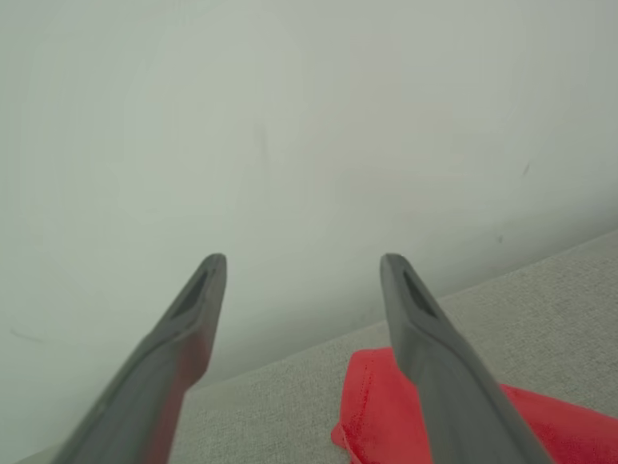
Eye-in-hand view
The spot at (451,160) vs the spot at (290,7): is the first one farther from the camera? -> yes
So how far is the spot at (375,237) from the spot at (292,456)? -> 218 millimetres
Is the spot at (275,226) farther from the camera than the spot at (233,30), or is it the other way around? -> the spot at (275,226)
